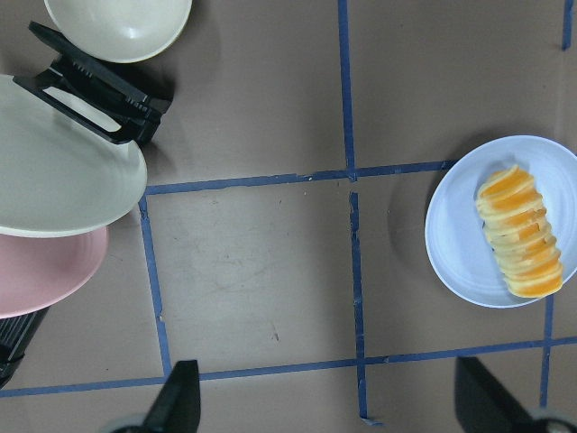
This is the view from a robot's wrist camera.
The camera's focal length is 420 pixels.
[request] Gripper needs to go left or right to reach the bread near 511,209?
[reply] right
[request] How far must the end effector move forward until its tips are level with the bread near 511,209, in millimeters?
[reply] 294 mm
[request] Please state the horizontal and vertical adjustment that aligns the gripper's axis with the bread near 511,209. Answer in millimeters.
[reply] right: 221 mm, up: 34 mm
